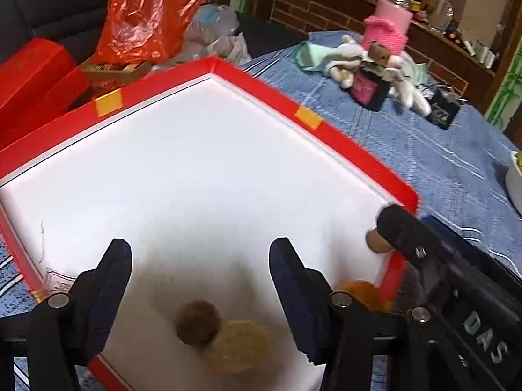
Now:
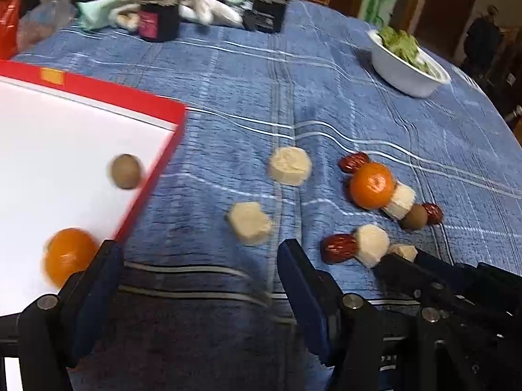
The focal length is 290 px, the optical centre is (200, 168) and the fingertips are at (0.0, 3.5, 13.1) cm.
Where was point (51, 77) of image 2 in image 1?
[305, 118]
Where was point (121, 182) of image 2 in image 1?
[373, 246]
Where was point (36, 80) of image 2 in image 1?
[287, 113]
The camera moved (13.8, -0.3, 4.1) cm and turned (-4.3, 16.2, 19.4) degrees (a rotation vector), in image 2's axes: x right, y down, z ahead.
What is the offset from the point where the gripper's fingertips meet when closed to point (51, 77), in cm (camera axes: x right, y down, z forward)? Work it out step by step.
In image 1: (305, 118)
Lens distortion: too large to triangulate
Estimated depth ~ 23.3 cm
Right of the camera ~ -13.7 cm
Down from the camera ~ -8.4 cm
Offset = (right, down, depth) - fingertips = (-13.7, -8.4, 23.3) - (0.0, 3.5, 13.1) = (-13.7, -11.9, 10.2) cm
If I closed now, would that point be between the fingertips? no
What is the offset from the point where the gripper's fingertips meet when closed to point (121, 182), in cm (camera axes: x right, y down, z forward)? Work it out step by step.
In image 1: (373, 246)
Lens distortion: too large to triangulate
Estimated depth ~ 17.7 cm
Right of the camera ~ -5.0 cm
Down from the camera ~ 0.9 cm
Offset = (right, down, depth) - fingertips = (-5.0, 0.9, 17.7) - (0.0, 3.5, 13.1) = (-5.0, -2.6, 4.6) cm
If I closed now, would that point be between the fingertips? no
